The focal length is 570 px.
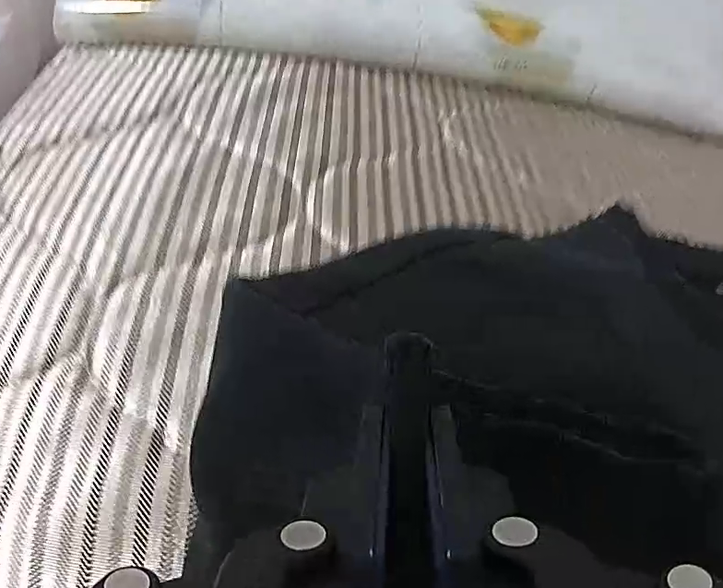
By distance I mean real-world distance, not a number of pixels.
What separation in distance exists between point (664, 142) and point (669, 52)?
0.091 meters

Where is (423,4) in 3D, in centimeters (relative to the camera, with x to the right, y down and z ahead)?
(3.8, -18.9, 33.3)

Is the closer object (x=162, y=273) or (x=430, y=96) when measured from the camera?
(x=162, y=273)

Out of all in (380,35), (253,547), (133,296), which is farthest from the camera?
(380,35)

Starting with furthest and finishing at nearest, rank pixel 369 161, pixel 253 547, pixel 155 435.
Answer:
pixel 369 161
pixel 155 435
pixel 253 547

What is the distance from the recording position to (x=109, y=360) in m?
0.182

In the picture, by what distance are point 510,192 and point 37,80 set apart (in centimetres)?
28.4

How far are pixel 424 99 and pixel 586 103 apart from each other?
0.395ft

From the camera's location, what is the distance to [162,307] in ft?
0.654

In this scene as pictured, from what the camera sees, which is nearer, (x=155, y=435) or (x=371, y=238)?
(x=155, y=435)

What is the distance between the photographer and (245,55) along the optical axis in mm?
328

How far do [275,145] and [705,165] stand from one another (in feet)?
0.968

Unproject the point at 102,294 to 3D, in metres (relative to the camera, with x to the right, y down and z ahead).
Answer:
(-0.098, 0.001, 0.199)

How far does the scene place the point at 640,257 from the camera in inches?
8.93

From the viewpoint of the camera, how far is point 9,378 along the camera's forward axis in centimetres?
16.9

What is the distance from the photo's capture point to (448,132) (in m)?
0.303

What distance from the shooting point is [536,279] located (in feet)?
0.666

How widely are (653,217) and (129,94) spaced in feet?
0.987

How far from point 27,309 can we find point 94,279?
0.030m

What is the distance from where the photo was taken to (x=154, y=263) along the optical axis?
0.697ft

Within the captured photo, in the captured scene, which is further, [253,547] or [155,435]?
[155,435]

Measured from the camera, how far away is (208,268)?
0.704 feet

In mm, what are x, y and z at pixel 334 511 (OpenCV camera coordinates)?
(-5, 34, 85)
